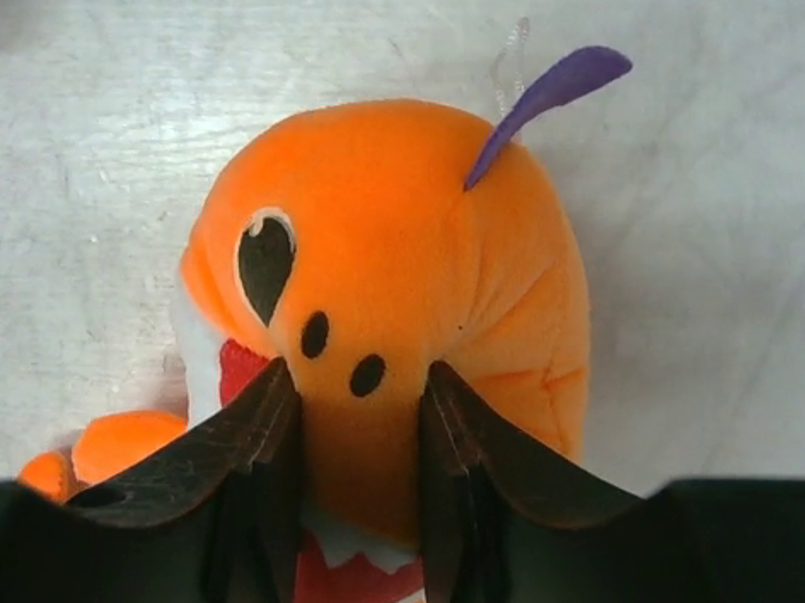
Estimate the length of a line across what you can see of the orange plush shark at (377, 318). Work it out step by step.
True size ≈ 9.8 cm
Endpoints: (205, 205), (578, 451)
Size in the image = √((578 - 205)² + (451 - 205)²) = 447 px
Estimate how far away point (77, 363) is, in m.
0.234
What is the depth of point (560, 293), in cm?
14.0
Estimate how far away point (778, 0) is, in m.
0.199
